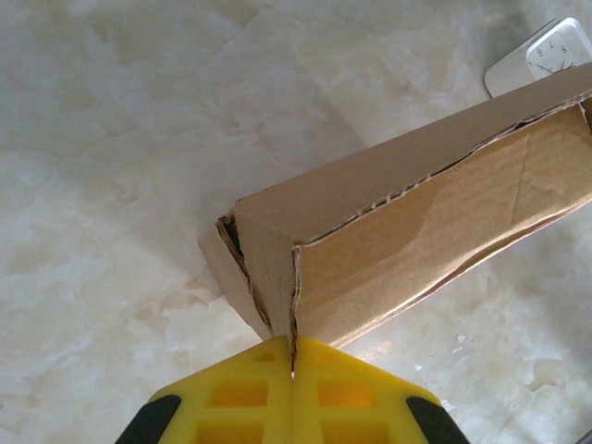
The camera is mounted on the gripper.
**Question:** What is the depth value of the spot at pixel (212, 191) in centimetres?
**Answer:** ~25.4 cm

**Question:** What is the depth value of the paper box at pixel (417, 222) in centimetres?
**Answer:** ~11.1 cm

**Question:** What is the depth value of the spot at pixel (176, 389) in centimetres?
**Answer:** ~6.6 cm

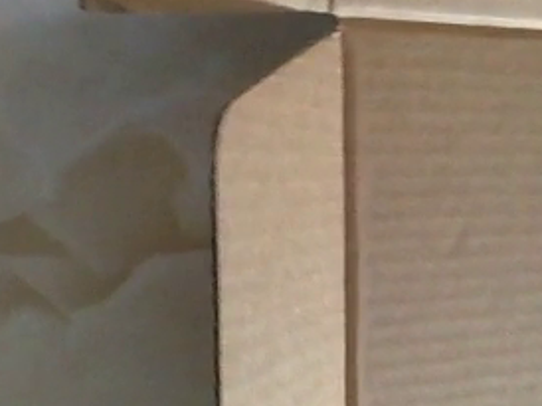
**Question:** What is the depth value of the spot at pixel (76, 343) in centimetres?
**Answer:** ~13.8 cm

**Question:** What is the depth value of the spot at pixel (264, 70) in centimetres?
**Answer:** ~15.8 cm

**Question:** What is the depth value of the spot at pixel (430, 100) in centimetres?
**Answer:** ~15.0 cm

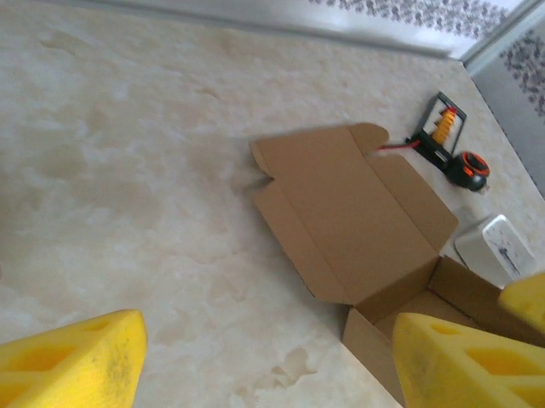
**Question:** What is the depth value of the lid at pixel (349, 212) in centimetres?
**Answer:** ~37.4 cm

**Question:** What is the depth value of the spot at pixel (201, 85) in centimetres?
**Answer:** ~39.7 cm

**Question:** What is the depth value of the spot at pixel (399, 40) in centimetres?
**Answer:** ~64.0 cm

